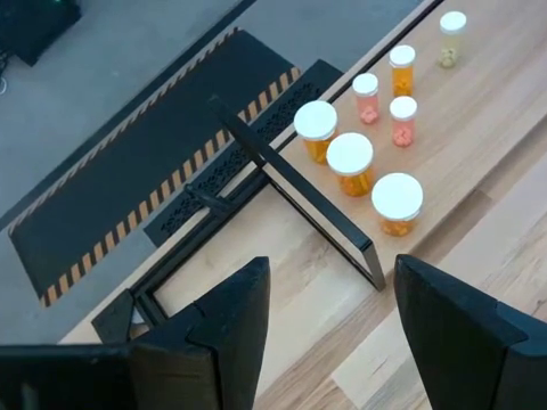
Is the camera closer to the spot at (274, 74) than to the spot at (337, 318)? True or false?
false
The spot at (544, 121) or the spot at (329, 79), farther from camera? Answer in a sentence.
Between the spot at (544, 121) and the spot at (329, 79), the more distant from the lens is the spot at (329, 79).
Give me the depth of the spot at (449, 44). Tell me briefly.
The depth of the spot at (449, 44) is 408 millimeters.
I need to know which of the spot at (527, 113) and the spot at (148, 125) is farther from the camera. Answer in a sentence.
Between the spot at (527, 113) and the spot at (148, 125), the more distant from the lens is the spot at (148, 125).
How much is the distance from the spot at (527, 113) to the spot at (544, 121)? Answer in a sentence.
The direct distance between the spot at (527, 113) and the spot at (544, 121) works out to 59 millimeters.
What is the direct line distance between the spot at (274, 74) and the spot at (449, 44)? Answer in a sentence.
From the spot at (274, 74) to the spot at (449, 44) it is 1331 millimeters.
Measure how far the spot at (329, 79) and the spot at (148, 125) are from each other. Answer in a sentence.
The direct distance between the spot at (329, 79) and the spot at (148, 125) works out to 1160 millimeters.
